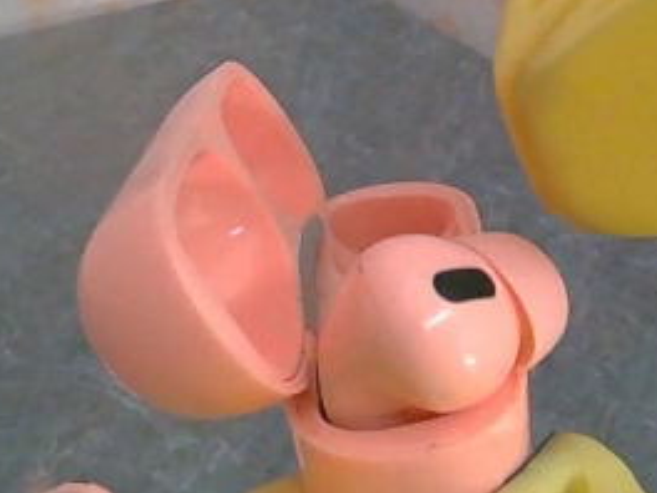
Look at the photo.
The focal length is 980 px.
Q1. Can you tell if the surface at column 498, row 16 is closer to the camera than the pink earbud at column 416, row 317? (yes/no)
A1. no

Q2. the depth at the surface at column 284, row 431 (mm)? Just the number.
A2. 492

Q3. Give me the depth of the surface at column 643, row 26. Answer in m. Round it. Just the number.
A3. 0.07

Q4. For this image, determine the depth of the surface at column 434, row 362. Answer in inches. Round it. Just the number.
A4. 3

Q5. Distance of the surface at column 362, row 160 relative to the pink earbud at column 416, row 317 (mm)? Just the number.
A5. 622

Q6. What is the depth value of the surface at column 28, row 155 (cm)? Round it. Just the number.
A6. 62

